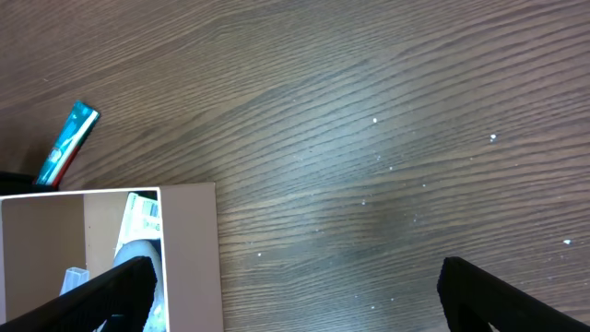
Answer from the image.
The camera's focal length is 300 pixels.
Relative to my gripper, is the box at column 188, row 249 on the left or the right? Tell me briefly. Easy: left.
Give the depth of the box at column 188, row 249 relative to the camera. Tell me briefly. 0.285 m.
